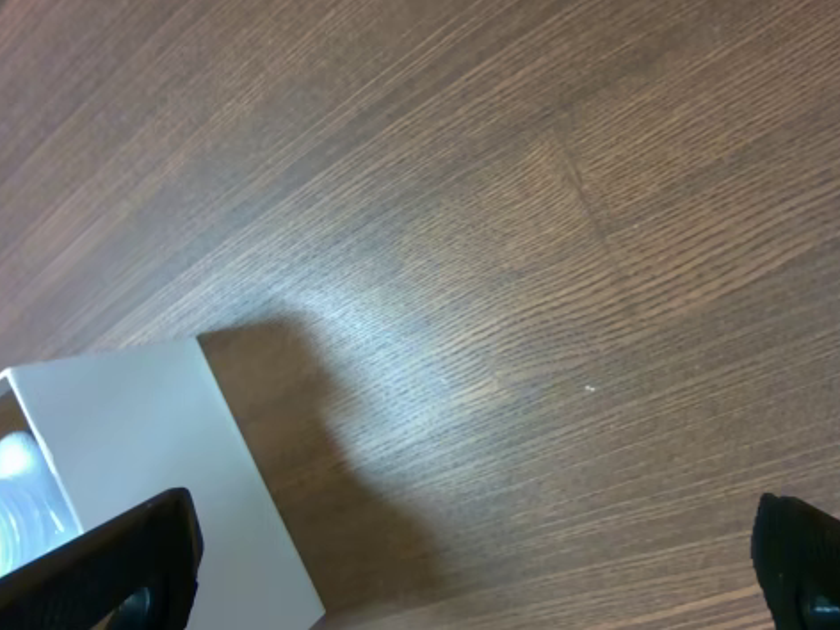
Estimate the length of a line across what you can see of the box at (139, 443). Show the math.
True size ≈ 18.0 cm
Edges: (37, 363), (306, 573)
Size in pixels = √((306 − 37)² + (573 − 363)²) = 341 px
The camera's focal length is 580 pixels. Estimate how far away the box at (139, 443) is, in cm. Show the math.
Distance from the camera = focal length × true size ÷ size in pixels = 580 × 18.0 ÷ 341 = 30.6 cm
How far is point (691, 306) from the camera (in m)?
0.250
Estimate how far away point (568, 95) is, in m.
0.260
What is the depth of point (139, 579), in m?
0.077
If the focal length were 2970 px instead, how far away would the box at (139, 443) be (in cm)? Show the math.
Distance from the camera = focal length × true size ÷ size in pixels = 2970 × 18.0 ÷ 341 = 156.8 cm
